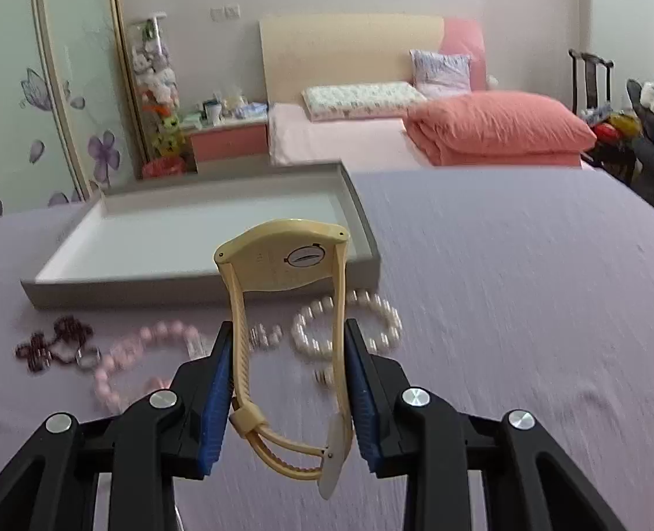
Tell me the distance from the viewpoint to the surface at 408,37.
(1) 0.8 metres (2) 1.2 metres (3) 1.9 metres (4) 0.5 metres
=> 3
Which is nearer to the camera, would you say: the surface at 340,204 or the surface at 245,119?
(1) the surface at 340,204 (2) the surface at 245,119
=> 1
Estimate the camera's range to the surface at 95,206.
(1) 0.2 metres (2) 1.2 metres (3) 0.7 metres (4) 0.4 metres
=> 4
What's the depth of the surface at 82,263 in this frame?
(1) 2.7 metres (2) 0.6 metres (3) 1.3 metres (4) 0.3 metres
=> 4
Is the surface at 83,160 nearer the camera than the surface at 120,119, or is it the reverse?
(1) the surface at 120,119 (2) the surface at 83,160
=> 2
